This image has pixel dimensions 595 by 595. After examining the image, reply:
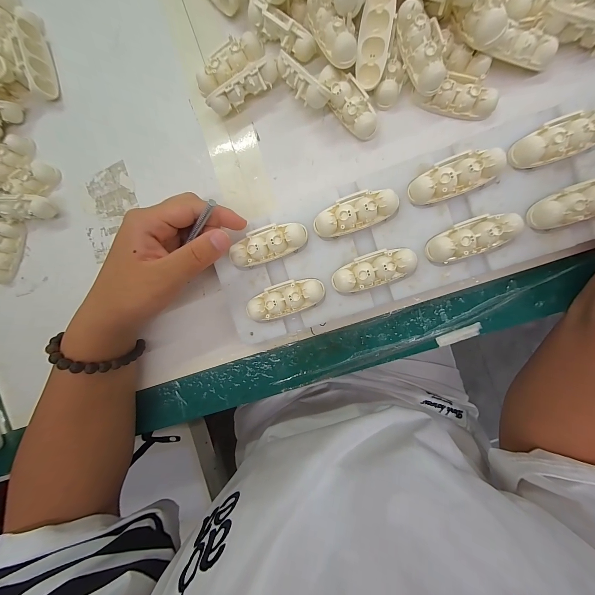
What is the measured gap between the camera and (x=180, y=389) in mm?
255

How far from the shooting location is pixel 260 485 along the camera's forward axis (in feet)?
0.722

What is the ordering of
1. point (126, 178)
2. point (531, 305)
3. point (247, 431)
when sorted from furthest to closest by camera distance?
point (247, 431), point (126, 178), point (531, 305)

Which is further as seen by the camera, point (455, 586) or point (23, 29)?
point (23, 29)

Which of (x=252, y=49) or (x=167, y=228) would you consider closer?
(x=167, y=228)

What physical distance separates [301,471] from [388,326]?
0.143m

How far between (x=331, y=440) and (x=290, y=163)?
0.833ft

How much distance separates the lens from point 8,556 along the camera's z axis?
0.200 meters

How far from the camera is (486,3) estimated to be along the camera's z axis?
17.1 cm

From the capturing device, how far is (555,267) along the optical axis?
0.682ft

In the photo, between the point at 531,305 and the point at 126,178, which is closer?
the point at 531,305

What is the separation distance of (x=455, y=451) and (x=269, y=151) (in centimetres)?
33.7

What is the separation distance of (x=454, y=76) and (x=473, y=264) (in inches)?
5.82

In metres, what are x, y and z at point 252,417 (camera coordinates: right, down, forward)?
(-0.068, 0.182, 0.395)

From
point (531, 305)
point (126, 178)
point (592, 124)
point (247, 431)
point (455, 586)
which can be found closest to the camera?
point (455, 586)

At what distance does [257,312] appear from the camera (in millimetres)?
203

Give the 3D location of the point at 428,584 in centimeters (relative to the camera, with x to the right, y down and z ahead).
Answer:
(7.2, 15.9, 14.4)

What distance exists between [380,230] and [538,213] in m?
0.107

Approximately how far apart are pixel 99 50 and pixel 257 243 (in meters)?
0.234

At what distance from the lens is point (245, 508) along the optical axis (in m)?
0.204

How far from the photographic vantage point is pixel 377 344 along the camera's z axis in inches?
9.03

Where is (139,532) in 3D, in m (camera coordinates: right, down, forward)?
(-0.141, 0.210, 0.233)

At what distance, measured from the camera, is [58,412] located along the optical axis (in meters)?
0.207
